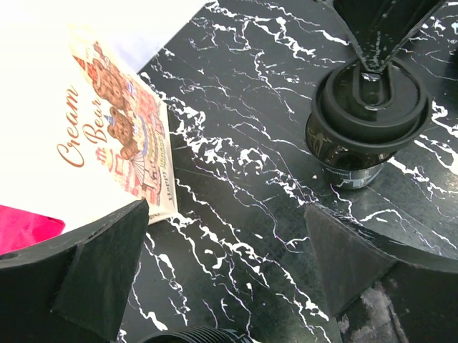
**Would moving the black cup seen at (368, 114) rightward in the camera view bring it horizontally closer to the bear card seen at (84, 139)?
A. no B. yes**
A.

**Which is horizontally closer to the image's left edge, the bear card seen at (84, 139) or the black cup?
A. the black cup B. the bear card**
B.

